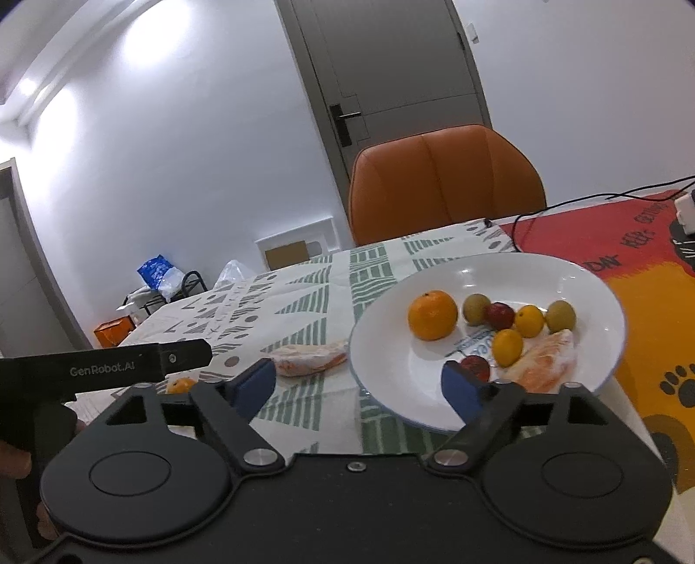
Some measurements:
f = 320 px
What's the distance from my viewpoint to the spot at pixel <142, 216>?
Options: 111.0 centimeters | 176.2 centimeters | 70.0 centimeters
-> 176.2 centimeters
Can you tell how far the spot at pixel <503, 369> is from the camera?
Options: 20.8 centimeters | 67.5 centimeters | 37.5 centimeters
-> 20.8 centimeters
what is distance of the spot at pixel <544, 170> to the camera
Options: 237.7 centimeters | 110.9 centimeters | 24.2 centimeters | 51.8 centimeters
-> 110.9 centimeters
